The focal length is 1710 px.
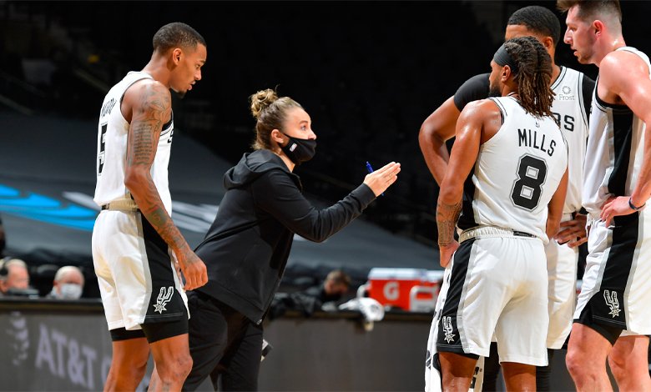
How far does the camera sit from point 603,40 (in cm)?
770

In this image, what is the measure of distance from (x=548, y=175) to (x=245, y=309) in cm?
152

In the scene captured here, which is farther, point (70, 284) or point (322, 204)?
point (322, 204)

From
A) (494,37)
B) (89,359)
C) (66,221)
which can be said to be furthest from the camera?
(494,37)

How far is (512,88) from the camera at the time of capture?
281 inches

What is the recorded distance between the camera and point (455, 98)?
8.66 meters

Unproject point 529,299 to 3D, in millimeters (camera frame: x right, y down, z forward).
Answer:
(820, 414, 6867)

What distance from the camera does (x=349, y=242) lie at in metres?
29.1

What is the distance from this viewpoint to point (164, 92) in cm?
740

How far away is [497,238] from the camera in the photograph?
269 inches

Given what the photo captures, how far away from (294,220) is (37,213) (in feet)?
65.6

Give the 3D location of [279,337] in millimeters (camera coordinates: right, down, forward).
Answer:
(-334, 1019, 12320)

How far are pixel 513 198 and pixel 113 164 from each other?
179 cm

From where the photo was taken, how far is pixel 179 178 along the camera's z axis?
98.9 ft

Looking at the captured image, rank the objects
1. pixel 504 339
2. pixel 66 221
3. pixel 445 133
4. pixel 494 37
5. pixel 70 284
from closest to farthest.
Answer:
pixel 504 339, pixel 445 133, pixel 70 284, pixel 66 221, pixel 494 37

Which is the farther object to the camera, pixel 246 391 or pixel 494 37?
pixel 494 37

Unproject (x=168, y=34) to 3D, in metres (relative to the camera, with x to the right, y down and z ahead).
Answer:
(-0.71, -0.73, 7.74)

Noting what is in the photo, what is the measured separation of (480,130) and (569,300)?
58.5 inches

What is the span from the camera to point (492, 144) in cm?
686

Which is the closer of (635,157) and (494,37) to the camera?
(635,157)

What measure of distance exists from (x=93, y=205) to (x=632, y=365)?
2086 centimetres

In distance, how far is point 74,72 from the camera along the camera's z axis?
109 feet

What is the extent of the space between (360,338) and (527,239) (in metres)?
6.16
